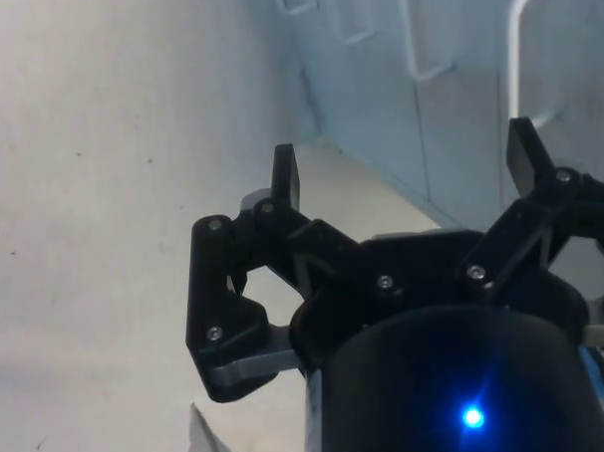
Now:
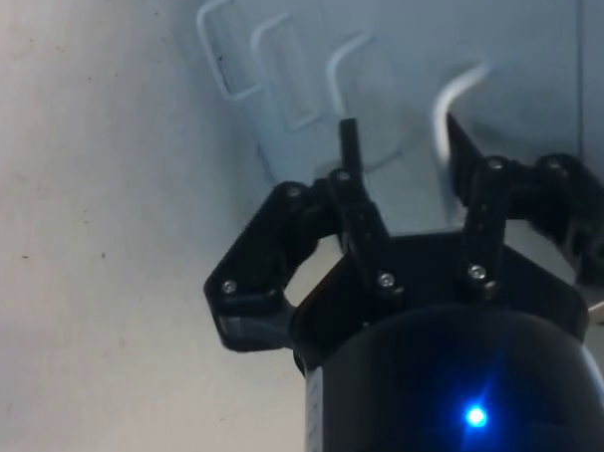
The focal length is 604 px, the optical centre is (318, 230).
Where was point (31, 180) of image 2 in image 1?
[89, 80]
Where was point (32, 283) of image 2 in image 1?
[83, 180]
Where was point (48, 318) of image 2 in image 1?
[95, 216]
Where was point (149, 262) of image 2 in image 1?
[191, 172]
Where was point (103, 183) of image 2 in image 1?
[155, 90]
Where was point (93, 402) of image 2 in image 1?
[130, 301]
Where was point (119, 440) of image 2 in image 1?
[150, 340]
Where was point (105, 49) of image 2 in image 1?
out of view
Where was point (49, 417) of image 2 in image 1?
[89, 311]
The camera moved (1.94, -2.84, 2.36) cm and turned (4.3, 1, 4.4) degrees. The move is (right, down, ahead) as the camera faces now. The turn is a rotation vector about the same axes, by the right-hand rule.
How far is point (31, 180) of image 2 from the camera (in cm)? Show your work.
Match in image 1: (89, 80)
Lens distortion: small
With the camera's turn undone = (89, 80) rotated by (-4.3, -1, -4.4) degrees = (71, 145)
Parallax in x = 71 - 31 = 40 px
Pixels from centre = 71 - 318 = -247 px
Depth = (focal length * move right - pixels from centre * move ahead) / parallax = (604 * 1.94 - (-247) * 2.36) / 40 = (1171.76 - (-582.92)) / 40 = 1754.68 / 40 = 43.9 cm
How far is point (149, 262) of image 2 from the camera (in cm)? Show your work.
Match in image 1: (191, 172)
Lens distortion: small
With the camera's turn undone = (191, 172) rotated by (-4.3, -1, -4.4) degrees = (178, 228)
Parallax in y = 228 - 262 = -34 px
Pixels from centre = 228 - 230 = -2 px
Depth = (focal length * move down - pixels from centre * move ahead) / parallax = (604 * (-2.84) - (-2) * 2.36) / (-34) = (-1715.36 - (-4.72)) / (-34) = -1710.64 / (-34) = 50.3 cm
